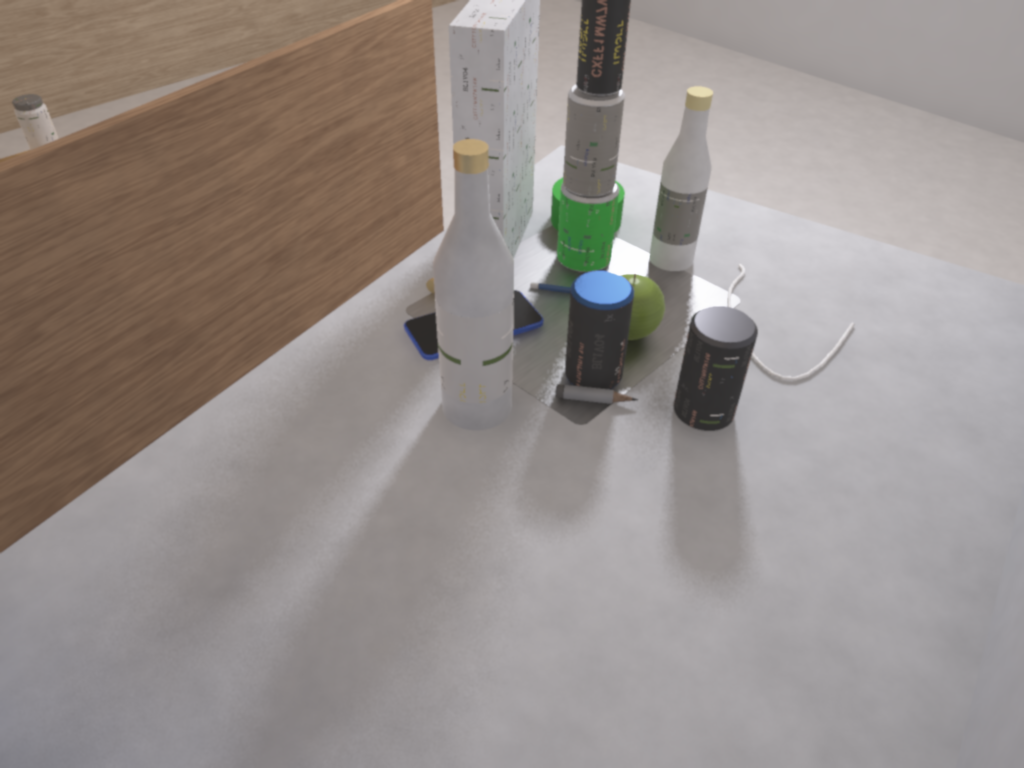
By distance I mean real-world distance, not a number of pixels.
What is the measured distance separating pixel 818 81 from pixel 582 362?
3.038 m

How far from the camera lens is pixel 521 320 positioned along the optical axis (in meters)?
0.967

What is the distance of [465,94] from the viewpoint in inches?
34.41

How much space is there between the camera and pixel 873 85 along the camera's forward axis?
3.233 m

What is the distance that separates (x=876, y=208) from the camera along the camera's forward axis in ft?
8.457

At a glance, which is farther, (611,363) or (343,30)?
(343,30)

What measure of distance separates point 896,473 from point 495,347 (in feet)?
1.394

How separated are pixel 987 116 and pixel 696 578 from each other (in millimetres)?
3035

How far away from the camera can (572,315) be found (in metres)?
0.835

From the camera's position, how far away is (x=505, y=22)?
837 millimetres

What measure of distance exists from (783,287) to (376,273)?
762mm

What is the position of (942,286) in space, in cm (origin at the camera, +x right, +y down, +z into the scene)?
(56.6, -12.8, 104.6)

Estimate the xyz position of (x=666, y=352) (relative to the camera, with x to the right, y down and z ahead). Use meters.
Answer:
(0.182, -0.037, 0.938)

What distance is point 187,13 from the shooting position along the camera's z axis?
315.9cm

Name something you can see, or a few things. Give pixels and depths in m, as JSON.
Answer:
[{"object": "bottle", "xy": [474, 301], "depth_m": 0.728}, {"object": "can", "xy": [592, 143], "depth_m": 0.934}]

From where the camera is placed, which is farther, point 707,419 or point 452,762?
point 707,419

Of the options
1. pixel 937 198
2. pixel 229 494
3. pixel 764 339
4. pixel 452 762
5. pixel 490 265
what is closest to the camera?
pixel 452 762

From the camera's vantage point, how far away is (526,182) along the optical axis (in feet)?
3.548
